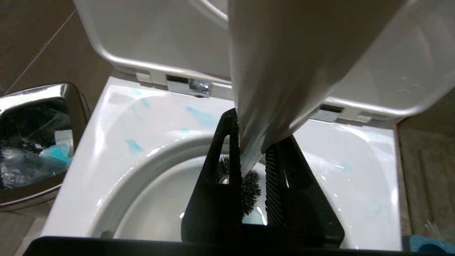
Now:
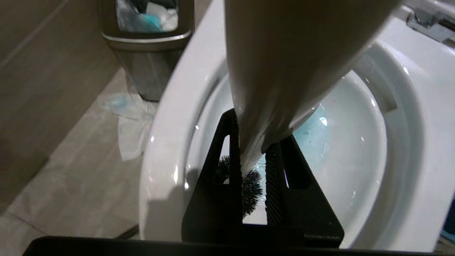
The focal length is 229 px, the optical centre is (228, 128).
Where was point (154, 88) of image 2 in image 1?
hidden
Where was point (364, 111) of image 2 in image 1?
hidden
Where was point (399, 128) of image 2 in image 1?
hidden
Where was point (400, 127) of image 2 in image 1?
hidden
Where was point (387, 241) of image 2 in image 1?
out of view
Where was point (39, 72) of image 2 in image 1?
out of view
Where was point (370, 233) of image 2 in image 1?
out of view
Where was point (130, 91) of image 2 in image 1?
hidden
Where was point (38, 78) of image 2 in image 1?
out of view
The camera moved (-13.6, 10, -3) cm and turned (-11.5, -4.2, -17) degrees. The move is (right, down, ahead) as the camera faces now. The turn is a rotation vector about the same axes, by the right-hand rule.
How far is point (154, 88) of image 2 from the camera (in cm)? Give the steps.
Same point in image 1: hidden, so can't triangulate
Estimated depth ≈ 59.5 cm
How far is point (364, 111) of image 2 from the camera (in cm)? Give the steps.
Same point in image 1: hidden, so can't triangulate
Estimated depth ≈ 38.0 cm
